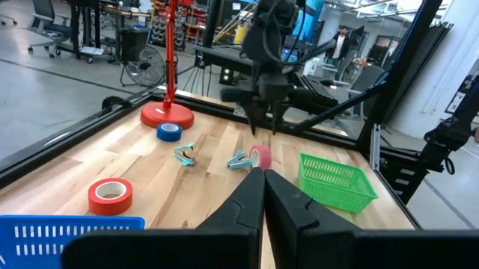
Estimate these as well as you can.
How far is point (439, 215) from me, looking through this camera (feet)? That's 8.3 feet.
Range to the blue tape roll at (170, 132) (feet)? Depth: 2.0 feet.
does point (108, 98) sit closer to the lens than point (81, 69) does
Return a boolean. true
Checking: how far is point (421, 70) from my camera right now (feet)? Its depth is about 14.0 feet.
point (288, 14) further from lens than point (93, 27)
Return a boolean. false
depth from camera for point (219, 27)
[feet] Roughly 4.5 feet from the viewpoint.
